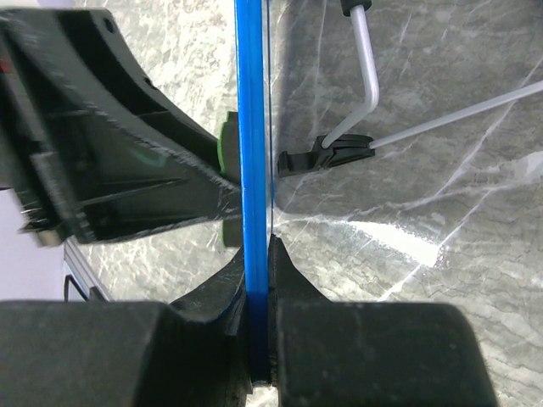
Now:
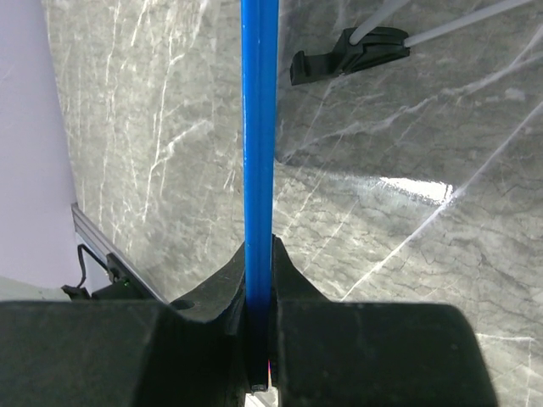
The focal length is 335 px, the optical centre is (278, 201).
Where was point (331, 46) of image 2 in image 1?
[307, 148]
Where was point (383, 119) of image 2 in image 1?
[341, 216]
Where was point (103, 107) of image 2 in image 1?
hidden
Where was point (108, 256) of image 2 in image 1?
[91, 289]
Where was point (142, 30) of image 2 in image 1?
hidden
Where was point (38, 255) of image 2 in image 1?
[23, 279]
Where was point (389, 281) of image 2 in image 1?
hidden
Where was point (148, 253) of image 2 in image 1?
[130, 292]
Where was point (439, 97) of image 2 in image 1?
[384, 208]
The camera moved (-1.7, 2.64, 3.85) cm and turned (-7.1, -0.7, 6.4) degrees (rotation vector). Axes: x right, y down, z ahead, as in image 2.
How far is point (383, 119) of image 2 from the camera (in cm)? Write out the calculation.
Match in image 1: (341, 216)
Lens distortion: small
With the camera's turn undone = (341, 216) rotated by (7.1, 0.7, -6.4) degrees = (344, 167)
Shift in y = 167 - 119 = 48 px
Pixels from centre = 167 - 201 = -34 px
Depth = (focal length × move down - pixels from centre × move ahead) / shift = (335 × 2.64 - (-34) × 3.85) / 48 = (884.4 - (-130.9)) / 48 = 1015.3 / 48 = 21.2 cm
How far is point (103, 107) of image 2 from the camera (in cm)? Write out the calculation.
Match in image 1: hidden, so can't triangulate
Estimated depth ≈ 49.6 cm
